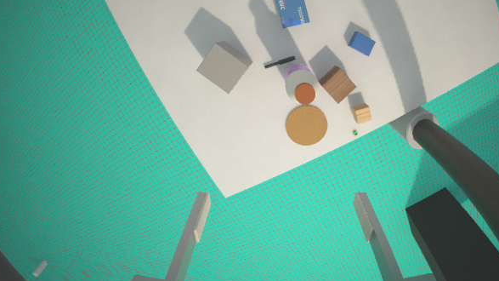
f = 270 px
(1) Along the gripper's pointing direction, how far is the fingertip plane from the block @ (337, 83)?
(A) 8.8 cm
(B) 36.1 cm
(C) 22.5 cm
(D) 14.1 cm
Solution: (B)
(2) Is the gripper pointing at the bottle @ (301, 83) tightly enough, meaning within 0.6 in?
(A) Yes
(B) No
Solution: (B)
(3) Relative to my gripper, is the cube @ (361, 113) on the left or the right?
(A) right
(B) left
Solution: (A)
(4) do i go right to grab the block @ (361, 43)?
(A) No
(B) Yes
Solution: (B)
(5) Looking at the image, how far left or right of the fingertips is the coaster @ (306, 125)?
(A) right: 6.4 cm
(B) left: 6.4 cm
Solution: (A)
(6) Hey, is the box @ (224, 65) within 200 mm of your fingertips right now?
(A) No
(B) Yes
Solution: (A)
